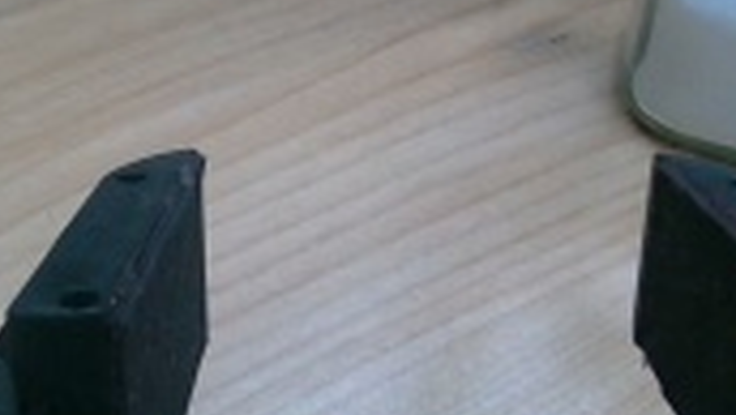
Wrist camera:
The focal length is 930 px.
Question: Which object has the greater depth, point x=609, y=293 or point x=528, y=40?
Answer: point x=528, y=40

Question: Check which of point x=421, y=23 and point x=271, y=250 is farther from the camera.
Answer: point x=421, y=23

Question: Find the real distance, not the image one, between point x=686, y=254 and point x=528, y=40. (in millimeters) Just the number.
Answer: 139

